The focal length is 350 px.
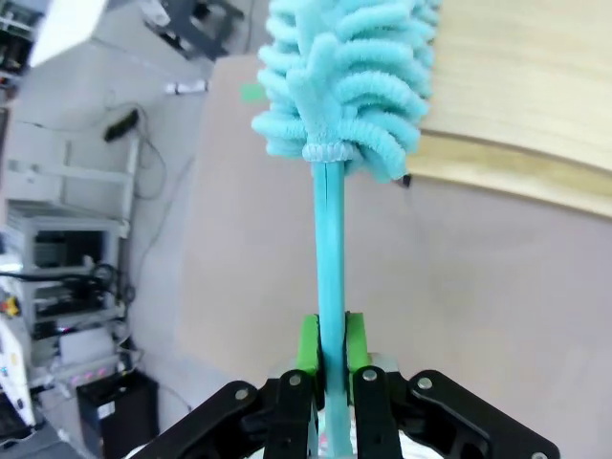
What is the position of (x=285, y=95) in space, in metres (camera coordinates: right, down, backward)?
(-0.010, -0.056, -0.130)

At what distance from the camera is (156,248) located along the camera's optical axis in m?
1.849

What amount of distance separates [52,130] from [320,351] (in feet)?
11.068

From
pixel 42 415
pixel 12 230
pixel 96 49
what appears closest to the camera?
pixel 12 230

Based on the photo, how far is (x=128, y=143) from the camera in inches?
76.90

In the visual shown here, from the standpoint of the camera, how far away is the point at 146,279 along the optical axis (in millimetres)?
1883

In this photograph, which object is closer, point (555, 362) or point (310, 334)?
point (310, 334)

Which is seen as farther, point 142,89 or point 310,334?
point 142,89

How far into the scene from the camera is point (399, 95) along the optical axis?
0.119m

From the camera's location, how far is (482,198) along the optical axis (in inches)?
18.07

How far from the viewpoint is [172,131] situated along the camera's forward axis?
5.928 ft

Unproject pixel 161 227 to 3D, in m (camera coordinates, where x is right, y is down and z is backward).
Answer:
(-0.842, -0.049, -1.834)

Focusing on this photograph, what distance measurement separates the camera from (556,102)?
0.450 ft

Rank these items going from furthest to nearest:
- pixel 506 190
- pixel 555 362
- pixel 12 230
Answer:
pixel 12 230 → pixel 555 362 → pixel 506 190

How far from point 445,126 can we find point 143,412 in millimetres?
2242

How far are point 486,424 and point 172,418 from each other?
2275mm

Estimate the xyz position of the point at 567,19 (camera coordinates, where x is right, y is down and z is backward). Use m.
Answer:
(0.144, -0.121, -0.128)

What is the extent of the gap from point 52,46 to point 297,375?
60.78 inches

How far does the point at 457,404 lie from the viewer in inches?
3.45

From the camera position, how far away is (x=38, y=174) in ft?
4.119

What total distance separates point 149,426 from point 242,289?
6.194ft

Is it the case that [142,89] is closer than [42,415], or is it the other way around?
[142,89]

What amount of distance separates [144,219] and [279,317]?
1612 millimetres
